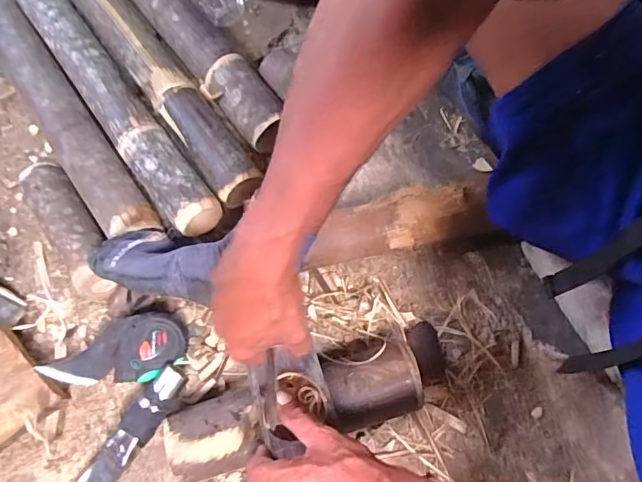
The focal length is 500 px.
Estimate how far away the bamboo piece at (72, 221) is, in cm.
62.6
